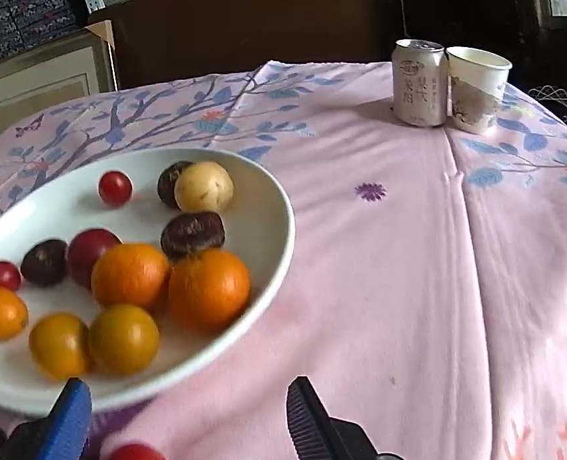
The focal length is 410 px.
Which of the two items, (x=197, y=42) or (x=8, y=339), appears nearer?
(x=8, y=339)

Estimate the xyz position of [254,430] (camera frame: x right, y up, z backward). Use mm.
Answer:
(-11, -96, -180)

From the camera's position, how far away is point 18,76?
1113 millimetres

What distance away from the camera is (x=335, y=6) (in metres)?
1.042

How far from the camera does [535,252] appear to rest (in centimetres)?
25.8

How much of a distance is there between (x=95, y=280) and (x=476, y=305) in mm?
227

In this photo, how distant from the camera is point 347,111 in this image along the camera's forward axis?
18.67 inches

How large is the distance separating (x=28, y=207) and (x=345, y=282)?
27.2cm

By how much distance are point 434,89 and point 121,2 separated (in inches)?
43.15

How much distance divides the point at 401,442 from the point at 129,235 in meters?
0.241

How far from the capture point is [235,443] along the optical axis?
0.174m

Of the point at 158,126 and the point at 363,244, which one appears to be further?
the point at 158,126

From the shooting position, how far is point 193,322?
0.663ft

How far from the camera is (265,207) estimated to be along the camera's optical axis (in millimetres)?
278

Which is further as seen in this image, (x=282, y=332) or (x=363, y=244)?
(x=363, y=244)

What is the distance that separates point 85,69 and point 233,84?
0.815m

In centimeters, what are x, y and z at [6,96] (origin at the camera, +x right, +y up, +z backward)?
(-92.8, 50.9, -113.6)

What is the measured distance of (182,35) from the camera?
1112mm

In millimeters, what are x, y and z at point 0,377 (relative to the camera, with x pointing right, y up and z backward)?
(-164, -85, -185)

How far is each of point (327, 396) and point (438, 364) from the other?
0.064 m

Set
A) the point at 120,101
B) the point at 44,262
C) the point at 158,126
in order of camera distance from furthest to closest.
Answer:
the point at 120,101 > the point at 158,126 > the point at 44,262

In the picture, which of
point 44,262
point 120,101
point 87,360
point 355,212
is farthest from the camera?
point 120,101

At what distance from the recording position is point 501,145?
0.385 metres
